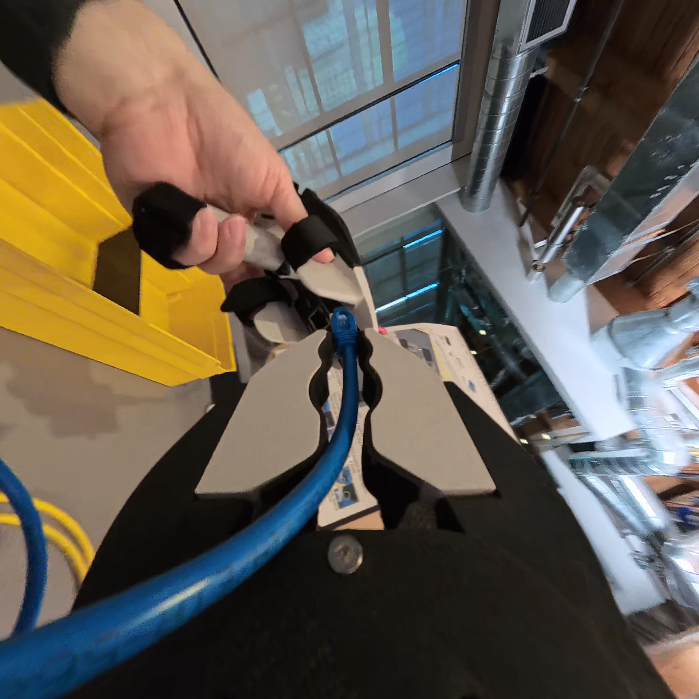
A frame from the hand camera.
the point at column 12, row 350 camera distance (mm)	271
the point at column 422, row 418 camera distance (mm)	82
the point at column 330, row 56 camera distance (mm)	2340
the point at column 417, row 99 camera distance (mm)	2835
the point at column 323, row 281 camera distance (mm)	187
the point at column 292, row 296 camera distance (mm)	229
